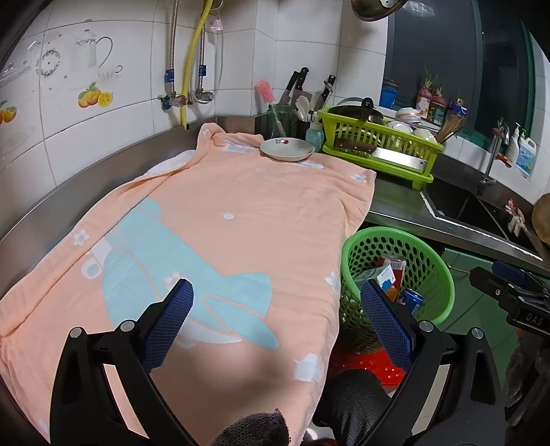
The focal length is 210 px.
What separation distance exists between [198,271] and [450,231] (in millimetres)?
593

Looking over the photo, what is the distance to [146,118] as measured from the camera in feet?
1.48

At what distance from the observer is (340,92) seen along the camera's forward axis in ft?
2.48

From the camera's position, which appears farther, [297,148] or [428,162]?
[297,148]

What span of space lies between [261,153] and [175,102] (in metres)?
0.32

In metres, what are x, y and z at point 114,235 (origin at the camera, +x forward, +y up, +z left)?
(0.326, -0.026, 0.318)

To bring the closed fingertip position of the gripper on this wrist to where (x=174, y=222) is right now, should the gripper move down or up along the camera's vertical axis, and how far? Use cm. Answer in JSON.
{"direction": "up", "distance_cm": 3.5}

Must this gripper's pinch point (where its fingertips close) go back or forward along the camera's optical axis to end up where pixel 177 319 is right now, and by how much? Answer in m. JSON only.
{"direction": "back", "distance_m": 0.042}

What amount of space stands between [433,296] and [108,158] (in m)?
0.81

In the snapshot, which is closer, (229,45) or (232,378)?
(232,378)

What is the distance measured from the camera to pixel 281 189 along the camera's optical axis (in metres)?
0.49

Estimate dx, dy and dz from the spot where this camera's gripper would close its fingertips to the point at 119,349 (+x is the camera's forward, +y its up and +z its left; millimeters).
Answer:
(-81, -11, 56)

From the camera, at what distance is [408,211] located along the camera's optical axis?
487 millimetres

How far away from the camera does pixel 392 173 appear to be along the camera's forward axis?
59.1cm

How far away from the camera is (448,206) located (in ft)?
2.59

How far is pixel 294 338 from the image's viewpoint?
0.22 m

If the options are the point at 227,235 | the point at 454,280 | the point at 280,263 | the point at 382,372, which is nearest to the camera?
the point at 280,263

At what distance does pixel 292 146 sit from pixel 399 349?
741 mm

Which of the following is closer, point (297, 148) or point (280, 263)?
point (280, 263)

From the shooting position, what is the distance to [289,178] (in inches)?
21.34

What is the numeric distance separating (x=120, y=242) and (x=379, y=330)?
41.1cm

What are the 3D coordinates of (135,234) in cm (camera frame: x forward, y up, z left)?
(33.6, -2.3, 26.6)

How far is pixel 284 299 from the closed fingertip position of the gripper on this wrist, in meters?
0.15

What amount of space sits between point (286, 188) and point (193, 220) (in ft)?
0.75

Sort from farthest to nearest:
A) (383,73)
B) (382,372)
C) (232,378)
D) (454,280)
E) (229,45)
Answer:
(383,73) > (229,45) > (454,280) > (382,372) > (232,378)

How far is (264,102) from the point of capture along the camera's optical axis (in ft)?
2.31

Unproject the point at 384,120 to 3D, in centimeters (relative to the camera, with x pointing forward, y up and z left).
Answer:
(62.9, 36.8, -38.6)
